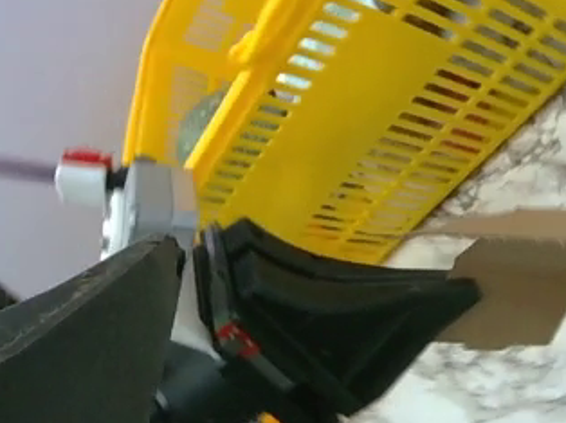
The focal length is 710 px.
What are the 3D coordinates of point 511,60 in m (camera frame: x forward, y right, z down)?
(0.470, 0.158, -0.105)

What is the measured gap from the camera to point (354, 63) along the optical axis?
458 millimetres

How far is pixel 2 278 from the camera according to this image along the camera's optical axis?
78.8 centimetres

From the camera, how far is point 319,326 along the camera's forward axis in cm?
31.0

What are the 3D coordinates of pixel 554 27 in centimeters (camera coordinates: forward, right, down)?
(44.8, 18.2, -12.3)

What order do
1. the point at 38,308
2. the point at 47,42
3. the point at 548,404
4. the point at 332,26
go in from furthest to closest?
the point at 47,42, the point at 548,404, the point at 332,26, the point at 38,308

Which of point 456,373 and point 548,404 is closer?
point 548,404

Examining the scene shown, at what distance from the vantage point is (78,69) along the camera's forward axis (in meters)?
0.830

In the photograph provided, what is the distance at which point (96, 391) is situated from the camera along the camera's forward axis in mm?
117

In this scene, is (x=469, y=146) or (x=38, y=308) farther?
(x=469, y=146)

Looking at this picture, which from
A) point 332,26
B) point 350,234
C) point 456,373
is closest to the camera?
point 332,26

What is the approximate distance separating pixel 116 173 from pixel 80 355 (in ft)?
0.596

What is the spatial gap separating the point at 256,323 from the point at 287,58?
206 mm

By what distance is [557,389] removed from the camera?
17.93 inches

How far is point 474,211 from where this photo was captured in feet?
1.908

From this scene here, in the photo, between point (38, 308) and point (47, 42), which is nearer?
point (38, 308)

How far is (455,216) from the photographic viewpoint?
605mm

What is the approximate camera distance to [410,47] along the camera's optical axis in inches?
17.77

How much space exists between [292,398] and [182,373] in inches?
1.90

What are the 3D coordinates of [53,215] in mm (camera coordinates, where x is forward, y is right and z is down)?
(811, -243, 2)

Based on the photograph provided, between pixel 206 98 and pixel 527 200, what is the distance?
1.002ft

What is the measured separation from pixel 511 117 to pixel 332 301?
0.938 ft

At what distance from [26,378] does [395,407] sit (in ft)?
1.857
